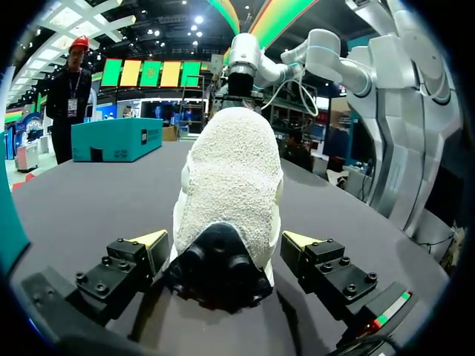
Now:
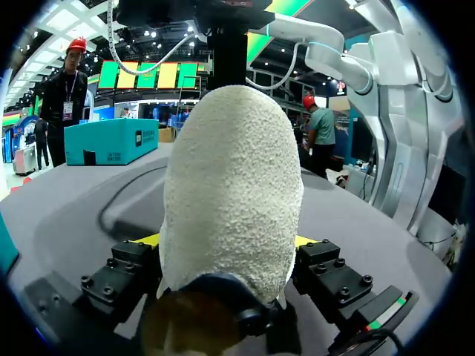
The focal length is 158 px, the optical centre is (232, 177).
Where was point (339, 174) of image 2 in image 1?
[340, 175]
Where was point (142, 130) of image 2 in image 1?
[148, 129]
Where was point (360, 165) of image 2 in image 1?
[359, 165]
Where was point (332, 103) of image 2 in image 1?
[335, 104]
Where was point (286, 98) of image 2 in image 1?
[289, 98]
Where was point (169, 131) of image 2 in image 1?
[172, 130]
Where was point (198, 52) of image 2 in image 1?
[201, 51]
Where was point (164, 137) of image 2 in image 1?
[167, 136]
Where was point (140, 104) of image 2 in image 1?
[143, 103]
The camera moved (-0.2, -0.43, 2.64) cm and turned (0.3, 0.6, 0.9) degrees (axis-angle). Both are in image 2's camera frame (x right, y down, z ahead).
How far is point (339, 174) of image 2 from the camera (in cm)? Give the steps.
Match in image 1: (340, 175)
Lens distortion: too large to triangulate
Depth by eye ≈ 207.1 cm
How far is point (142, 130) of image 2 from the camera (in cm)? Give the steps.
Match in image 1: (148, 129)
Lens distortion: too large to triangulate
Depth by eye ≈ 49.6 cm
